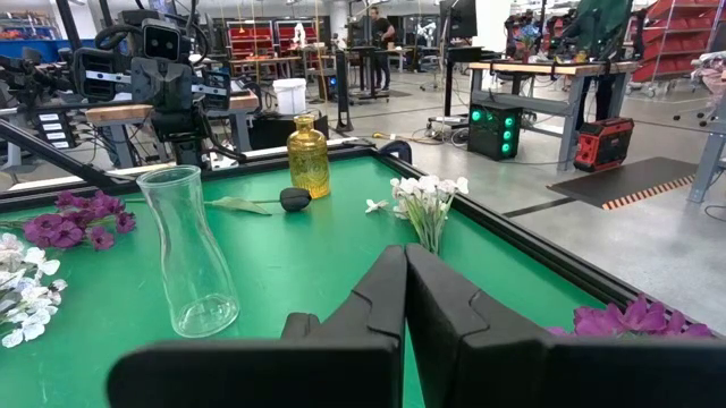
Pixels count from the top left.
| camera depth of the spot at pixel column 507, row 88 | 377 cm. |
| camera depth of the spot at pixel column 205, row 228 | 32 cm. |
| camera depth of the spot at pixel column 217, row 193 | 65 cm. |
| camera depth of the spot at pixel column 697, row 365 | 3 cm. |
| camera depth of the spot at pixel column 119, row 181 | 66 cm. |
| camera depth of the spot at pixel column 710, row 221 | 229 cm. |
| estimated depth of the spot at pixel column 277, row 137 | 268 cm. |
| spatial distance the spot at pixel column 205, row 228 to the spot at pixel column 277, row 137 | 246 cm. |
